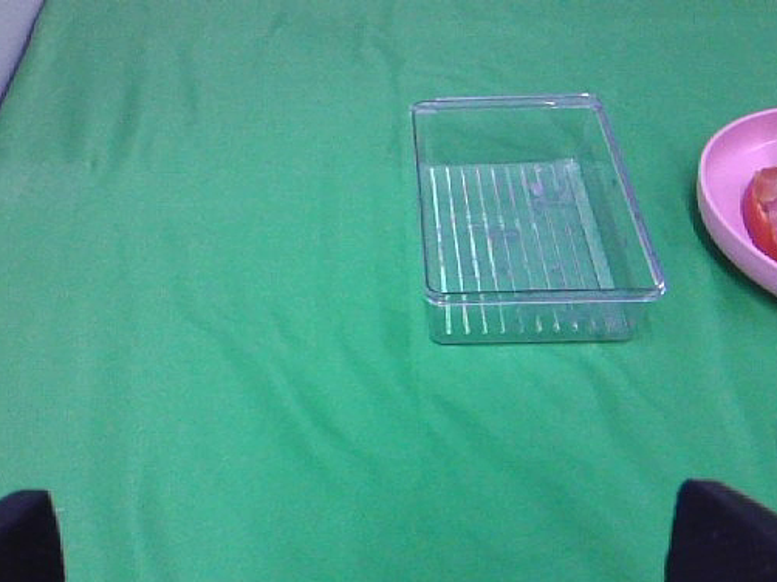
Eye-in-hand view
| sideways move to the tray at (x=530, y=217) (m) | right: 0.122 |
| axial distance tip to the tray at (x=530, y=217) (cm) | 42.5 |
